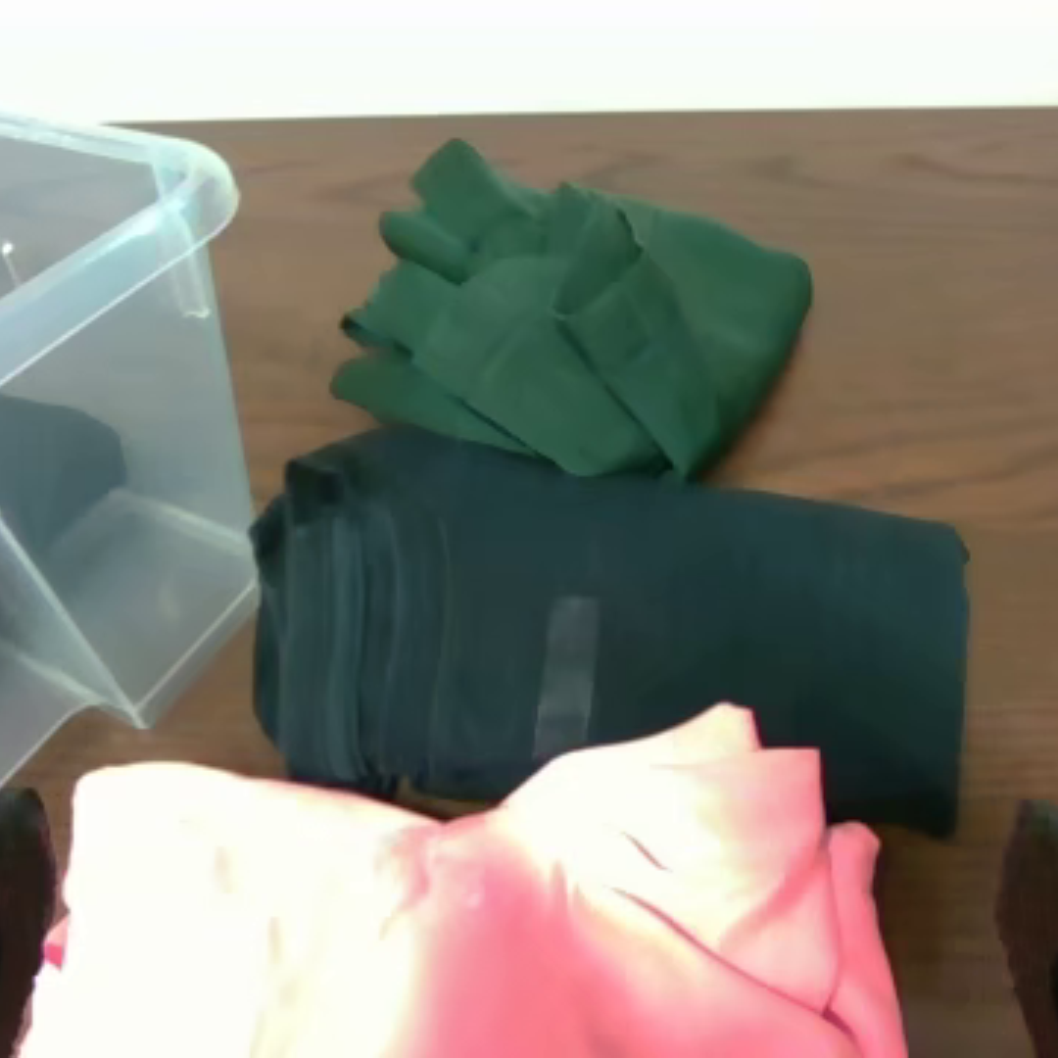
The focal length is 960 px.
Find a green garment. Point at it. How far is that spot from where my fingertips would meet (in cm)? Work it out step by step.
Where the fingertips would meet: pixel (521, 875), depth: about 9.5 cm
Green garment: pixel (577, 295), depth: about 30.2 cm
Forward = object depth - fingertip depth = 30.2 - 9.5 = 20.7 cm
Right of the fingertips: about 1.7 cm
Down from the fingertips: about -10.8 cm
Total distance = sqrt(forward^2 + right^2 + down^2) = sqrt(20.7^2 + 1.7^2 + (-10.8)^2) = 23.4 cm
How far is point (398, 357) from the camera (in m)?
0.33
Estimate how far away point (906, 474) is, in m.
0.33
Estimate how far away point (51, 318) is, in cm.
19.5
